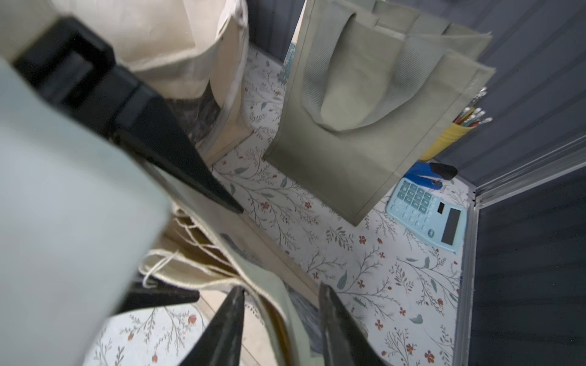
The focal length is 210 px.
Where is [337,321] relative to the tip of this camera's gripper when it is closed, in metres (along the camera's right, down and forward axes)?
(0.018, -0.005, -0.024)

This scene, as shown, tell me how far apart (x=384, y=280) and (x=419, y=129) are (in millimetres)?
269

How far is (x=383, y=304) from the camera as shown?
14.58 inches

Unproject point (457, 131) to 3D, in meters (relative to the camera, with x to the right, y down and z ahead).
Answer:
(0.354, -0.092, 0.419)

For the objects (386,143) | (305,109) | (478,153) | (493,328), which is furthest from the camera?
(478,153)

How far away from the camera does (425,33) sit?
0.289 meters

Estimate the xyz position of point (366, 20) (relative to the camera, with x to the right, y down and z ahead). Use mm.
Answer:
(103, -185, 255)

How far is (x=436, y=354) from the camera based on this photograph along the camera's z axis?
349 mm

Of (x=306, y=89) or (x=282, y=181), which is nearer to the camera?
(x=306, y=89)

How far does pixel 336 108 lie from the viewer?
1.074 ft

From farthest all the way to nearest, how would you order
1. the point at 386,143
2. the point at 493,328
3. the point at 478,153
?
the point at 478,153, the point at 493,328, the point at 386,143

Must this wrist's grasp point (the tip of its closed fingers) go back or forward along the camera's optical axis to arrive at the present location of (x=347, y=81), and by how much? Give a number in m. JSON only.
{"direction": "forward", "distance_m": 0.206}

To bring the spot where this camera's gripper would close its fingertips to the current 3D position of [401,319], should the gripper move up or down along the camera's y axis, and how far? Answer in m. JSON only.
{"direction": "down", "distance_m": 0.183}

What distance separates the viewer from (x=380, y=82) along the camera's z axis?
0.273m

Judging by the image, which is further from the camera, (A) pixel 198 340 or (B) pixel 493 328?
(B) pixel 493 328

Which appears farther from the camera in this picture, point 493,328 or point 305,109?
point 493,328

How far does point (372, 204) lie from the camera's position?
389 mm

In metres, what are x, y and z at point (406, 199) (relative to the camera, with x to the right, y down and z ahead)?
(0.284, 0.043, 0.475)

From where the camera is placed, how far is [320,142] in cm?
38.9

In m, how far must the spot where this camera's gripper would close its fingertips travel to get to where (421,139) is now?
0.287

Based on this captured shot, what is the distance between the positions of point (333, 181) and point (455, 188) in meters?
0.380

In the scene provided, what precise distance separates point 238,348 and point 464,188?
69.9cm

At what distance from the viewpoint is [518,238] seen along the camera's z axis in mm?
454

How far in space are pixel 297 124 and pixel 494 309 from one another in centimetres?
53.5

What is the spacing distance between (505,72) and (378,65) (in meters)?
0.359

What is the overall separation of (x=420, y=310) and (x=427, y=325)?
0.075ft

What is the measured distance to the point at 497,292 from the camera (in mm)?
430
